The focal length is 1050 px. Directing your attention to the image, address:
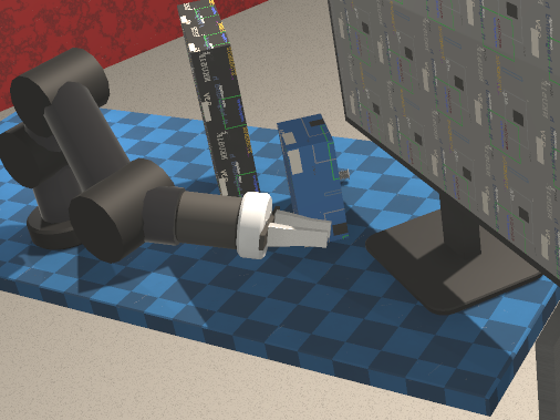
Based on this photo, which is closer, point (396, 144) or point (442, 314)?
point (442, 314)

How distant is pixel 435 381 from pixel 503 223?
20.1 cm

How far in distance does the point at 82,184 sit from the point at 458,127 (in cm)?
47.5

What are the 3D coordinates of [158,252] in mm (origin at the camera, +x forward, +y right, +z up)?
(1560, -180, -62)

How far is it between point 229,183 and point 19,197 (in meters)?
0.46

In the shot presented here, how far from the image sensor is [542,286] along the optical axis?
132.8cm

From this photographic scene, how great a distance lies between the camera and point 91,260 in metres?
1.57

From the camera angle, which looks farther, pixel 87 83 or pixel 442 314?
pixel 87 83

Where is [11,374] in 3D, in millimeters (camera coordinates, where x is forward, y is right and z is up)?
(2754, -703, -429)

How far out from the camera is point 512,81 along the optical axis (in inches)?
43.30

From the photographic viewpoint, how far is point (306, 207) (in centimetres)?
147.0

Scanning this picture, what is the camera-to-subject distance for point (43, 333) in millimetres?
2893

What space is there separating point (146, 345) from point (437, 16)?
174.2 centimetres

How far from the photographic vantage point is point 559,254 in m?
1.13

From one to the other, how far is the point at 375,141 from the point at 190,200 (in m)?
0.36

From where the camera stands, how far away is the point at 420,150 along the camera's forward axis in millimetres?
1382

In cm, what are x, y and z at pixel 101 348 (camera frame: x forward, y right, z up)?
(278.5, -47.4, -36.7)

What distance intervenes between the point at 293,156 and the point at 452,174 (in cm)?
23.0

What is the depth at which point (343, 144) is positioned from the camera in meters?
1.76

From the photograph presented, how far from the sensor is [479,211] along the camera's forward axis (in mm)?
1276

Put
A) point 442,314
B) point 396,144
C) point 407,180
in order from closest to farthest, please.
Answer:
1. point 442,314
2. point 396,144
3. point 407,180

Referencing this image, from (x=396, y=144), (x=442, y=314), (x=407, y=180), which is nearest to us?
(x=442, y=314)
